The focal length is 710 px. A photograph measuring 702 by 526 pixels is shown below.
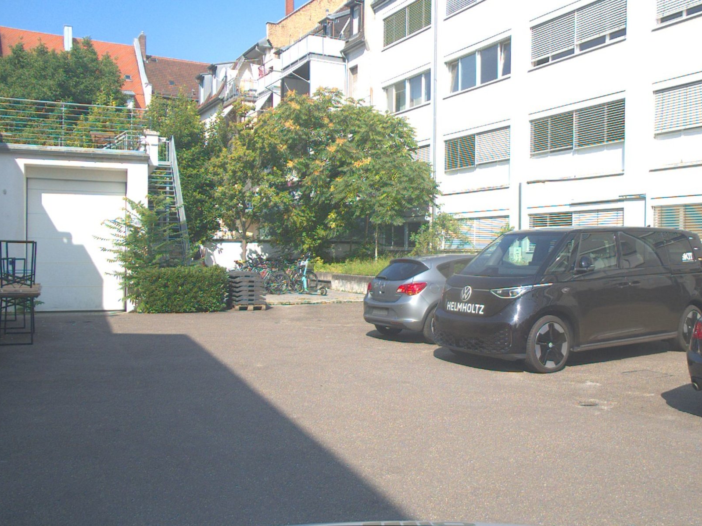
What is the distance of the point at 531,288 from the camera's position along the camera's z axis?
362 inches

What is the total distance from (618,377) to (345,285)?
16.2 metres

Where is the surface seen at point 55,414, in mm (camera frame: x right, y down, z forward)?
(-2698, 1323, 6602)

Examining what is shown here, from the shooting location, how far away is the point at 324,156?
27626 millimetres

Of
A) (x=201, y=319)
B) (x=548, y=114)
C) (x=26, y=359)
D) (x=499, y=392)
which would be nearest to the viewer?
(x=499, y=392)

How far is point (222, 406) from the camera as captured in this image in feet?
23.0

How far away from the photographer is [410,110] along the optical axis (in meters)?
31.5

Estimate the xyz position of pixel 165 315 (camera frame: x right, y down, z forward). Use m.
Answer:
(-4.32, 1.18, 16.74)

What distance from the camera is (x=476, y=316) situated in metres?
9.54

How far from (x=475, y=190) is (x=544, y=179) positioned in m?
3.72

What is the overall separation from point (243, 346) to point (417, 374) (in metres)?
3.51

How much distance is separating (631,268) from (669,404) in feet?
10.1

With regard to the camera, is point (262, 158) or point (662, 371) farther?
point (262, 158)

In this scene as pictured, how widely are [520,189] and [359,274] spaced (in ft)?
20.9

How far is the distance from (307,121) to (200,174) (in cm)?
550

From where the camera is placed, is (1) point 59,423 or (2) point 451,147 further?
(2) point 451,147

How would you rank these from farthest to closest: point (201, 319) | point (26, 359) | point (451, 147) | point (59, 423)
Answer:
point (451, 147), point (201, 319), point (26, 359), point (59, 423)

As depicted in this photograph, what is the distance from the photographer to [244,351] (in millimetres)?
10830

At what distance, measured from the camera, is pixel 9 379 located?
318 inches

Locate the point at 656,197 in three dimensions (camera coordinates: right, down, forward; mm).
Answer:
(8555, -1746, 19508)

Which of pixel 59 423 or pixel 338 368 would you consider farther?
pixel 338 368

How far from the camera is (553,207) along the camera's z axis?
23.2 metres

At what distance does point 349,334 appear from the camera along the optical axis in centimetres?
1354
